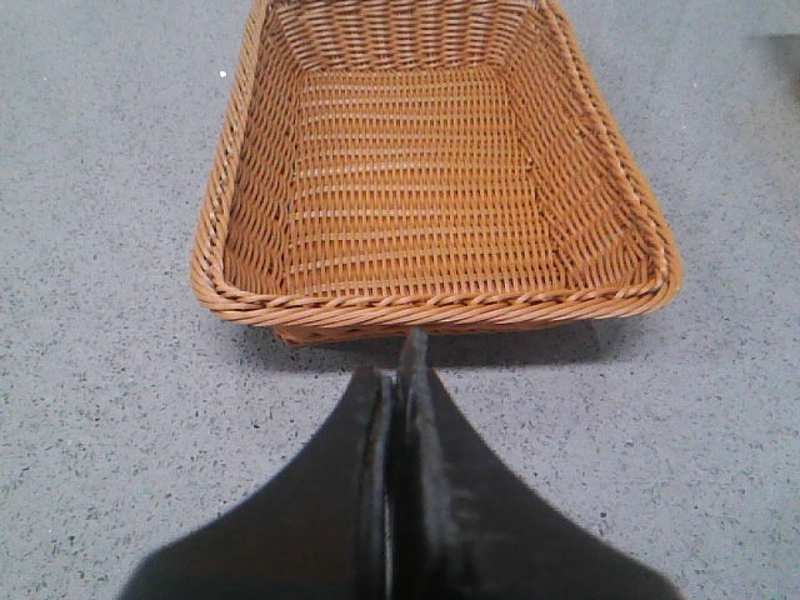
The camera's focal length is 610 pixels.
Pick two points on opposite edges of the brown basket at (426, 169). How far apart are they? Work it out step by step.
Actual size ≈ 24.2 cm
Edges: (213, 171), (639, 171)
Size in the image = 639 − 213 = 426 px
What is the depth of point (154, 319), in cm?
35.7
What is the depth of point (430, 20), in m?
0.508
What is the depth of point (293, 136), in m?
0.455
